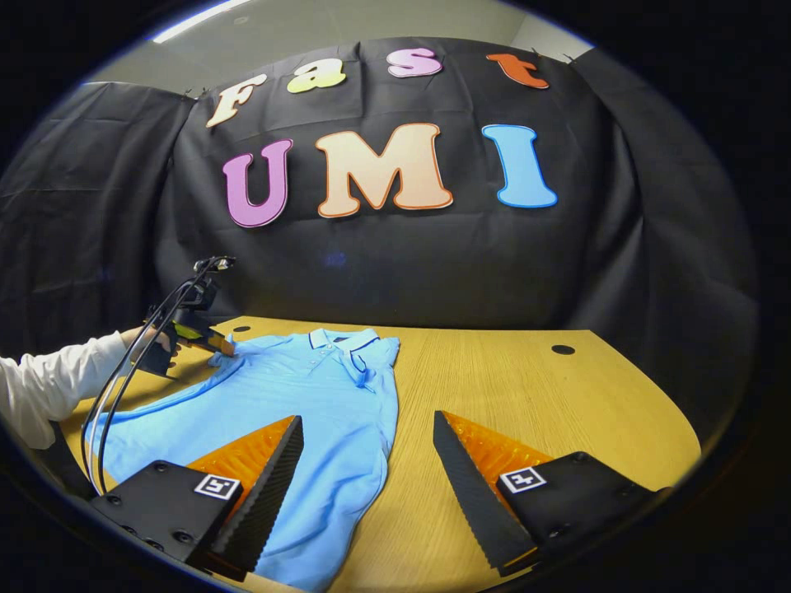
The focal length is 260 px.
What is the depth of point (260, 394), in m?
0.382
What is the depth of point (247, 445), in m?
0.097
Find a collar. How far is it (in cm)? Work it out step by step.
Pixel: (360, 338)
Edge pixels: (309, 339), (373, 340)
Size in pixels = sqrt((373 - 309)^2 + (340 - 339)^2) = 64 px
Physical size: about 15.3 cm
Depth = focal length * physical size / size in pixels = 260 * 15.3 / 64 = 62.2 cm
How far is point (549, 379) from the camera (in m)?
0.354
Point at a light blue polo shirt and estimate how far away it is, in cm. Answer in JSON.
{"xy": [316, 375], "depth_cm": 45.1}
